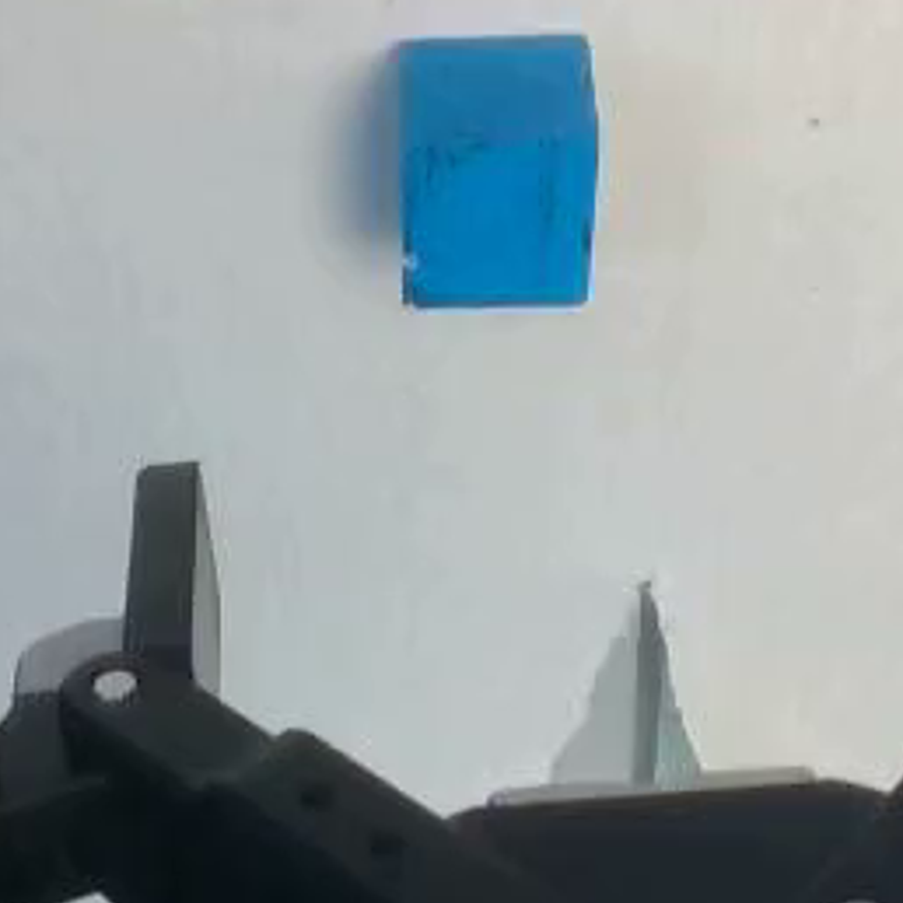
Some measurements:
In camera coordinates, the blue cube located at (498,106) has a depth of 53 cm.
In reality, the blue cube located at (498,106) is 5 cm wide.
